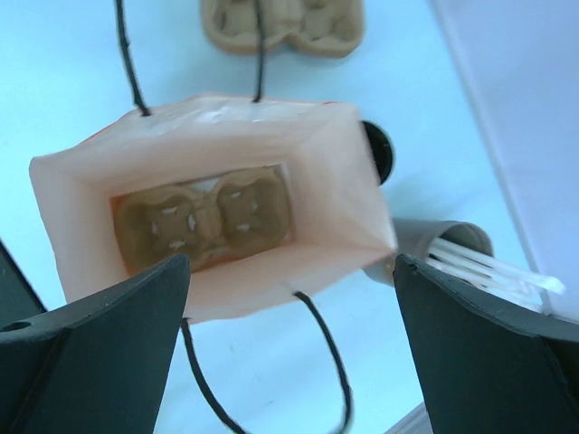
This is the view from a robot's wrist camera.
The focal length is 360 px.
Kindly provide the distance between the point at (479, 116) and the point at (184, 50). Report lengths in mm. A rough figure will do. 500mm
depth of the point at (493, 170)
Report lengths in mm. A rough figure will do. 633mm
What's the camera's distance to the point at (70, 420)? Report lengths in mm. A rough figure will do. 74mm
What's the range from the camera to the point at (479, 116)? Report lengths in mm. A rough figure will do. 621mm
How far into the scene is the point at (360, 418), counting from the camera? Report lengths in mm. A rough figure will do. 562mm
